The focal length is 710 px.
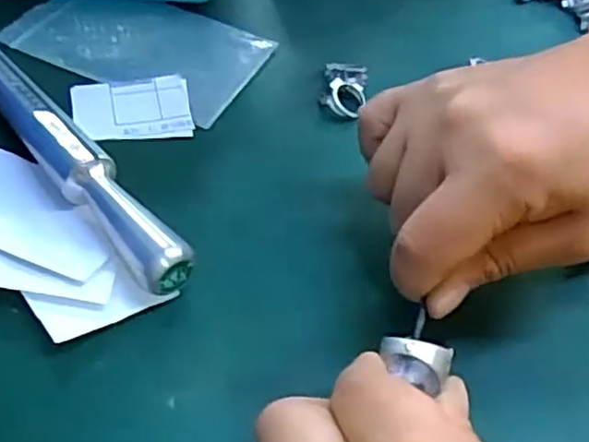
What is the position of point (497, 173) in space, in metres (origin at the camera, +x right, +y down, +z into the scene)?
(0.062, -0.015, 0.223)

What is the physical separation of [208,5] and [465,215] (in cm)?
22.6

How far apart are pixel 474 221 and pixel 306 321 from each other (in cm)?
7.7

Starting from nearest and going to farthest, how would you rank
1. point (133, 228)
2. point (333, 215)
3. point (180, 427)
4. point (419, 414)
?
point (419, 414), point (180, 427), point (133, 228), point (333, 215)

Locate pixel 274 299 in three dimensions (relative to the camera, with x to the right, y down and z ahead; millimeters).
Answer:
(-8, 30, 273)

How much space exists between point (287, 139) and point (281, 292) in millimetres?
89

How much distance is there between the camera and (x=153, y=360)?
0.246 meters

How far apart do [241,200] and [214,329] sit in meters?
0.065

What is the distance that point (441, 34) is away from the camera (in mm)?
420

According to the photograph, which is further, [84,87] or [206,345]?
[84,87]

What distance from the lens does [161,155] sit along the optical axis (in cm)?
31.7

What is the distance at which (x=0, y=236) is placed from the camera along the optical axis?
263 mm

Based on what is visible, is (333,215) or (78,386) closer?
(78,386)

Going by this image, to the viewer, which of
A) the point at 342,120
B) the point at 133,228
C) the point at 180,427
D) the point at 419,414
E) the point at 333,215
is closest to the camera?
the point at 419,414

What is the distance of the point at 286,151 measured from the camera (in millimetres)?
330

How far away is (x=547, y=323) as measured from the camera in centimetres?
28.5

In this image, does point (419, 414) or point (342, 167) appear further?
point (342, 167)

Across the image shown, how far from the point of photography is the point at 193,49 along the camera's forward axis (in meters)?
0.368

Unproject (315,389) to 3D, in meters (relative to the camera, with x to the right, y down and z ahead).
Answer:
(0.007, 0.059, 0.250)

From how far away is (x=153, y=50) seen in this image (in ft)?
1.182

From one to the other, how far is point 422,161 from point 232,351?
0.095 m

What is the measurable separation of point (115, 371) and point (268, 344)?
0.056 meters

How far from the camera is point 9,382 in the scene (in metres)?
0.230
